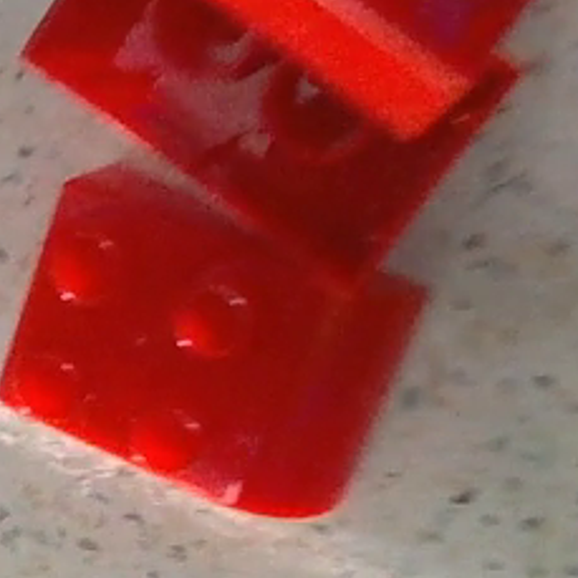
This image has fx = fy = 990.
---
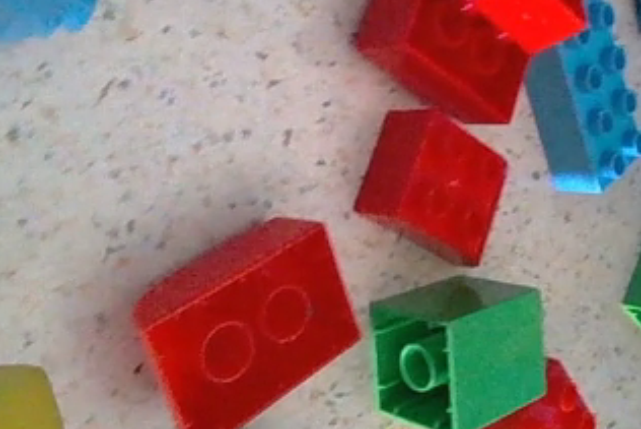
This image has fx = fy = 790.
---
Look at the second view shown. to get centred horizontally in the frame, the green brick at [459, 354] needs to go left.
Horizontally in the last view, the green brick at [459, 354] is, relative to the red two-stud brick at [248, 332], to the right.
